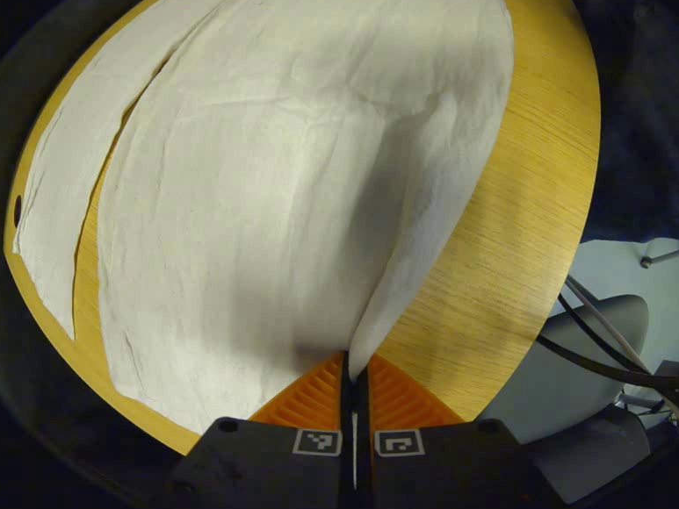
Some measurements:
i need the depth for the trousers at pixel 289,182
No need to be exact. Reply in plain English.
Roughly 6 inches from the viewpoint.

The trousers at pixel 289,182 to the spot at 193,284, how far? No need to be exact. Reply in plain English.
Just about 4 inches.

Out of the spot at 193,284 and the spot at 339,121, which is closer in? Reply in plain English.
The spot at 339,121 is closer to the camera.

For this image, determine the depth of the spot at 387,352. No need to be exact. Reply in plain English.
7 inches from the camera.

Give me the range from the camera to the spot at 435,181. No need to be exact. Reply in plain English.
Estimated at 6 inches.

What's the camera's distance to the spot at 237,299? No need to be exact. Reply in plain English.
7 inches.

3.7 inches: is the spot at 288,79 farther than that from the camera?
Yes.

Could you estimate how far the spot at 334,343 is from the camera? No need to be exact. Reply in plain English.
7 inches or so.

